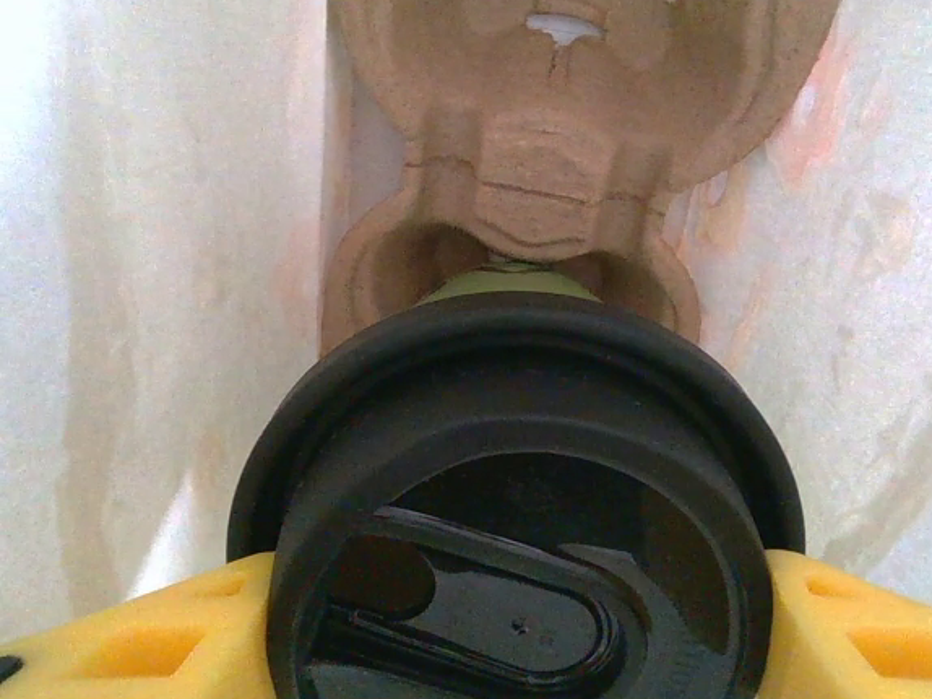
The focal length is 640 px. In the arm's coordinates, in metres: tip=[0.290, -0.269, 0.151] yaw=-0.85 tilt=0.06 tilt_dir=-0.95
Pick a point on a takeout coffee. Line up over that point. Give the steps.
Takeout coffee: pixel (520, 452)
Going straight down, the gripper lands at: (519, 590)
Gap right in the picture ~ 0.000 m
Gap up in the picture ~ 0.029 m
Picture right, in the arm's axes = (cos(yaw), sin(yaw)) = (cos(-0.85), sin(-0.85)) = (0.660, -0.751)
Picture up, in the arm's axes = (-sin(yaw), cos(yaw)) = (0.751, 0.660)
Move = gap right * picture right + gap up * picture up = 0.000 * (0.660, -0.751) + 0.029 * (0.751, 0.660) = (0.022, 0.019) m
Target = tip + move = (0.290, -0.269) + (0.022, 0.019) = (0.312, -0.250) m
Length of the move = sqrt(0.022**2 + 0.019**2) = 0.029 m
Lined up before the move (within 0.02 m)? 0.029 >= 0.02, so no
